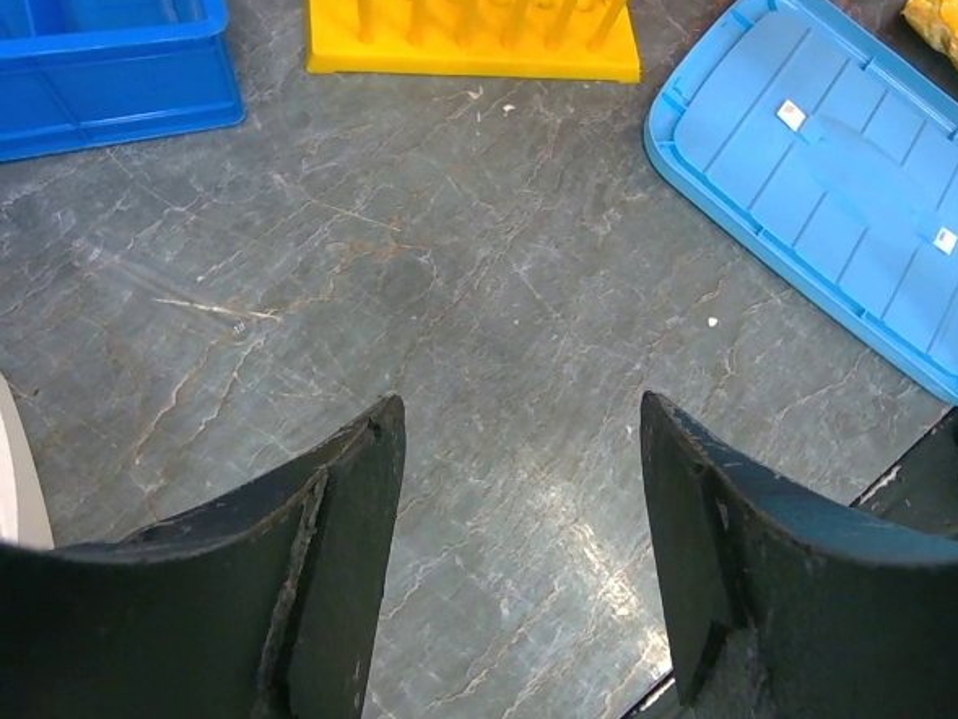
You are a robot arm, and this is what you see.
Input: Someone facing the camera is told to glance toward the blue lid at (797,132). With 12 o'clock straight ahead, should they glance nearer 9 o'clock or 3 o'clock?
Options: 9 o'clock | 3 o'clock
Output: 9 o'clock
Input: From which side should air be blown at the blue compartment bin at (114,52) to move it toward the photo's middle, right or left?
Options: right | left
Output: left
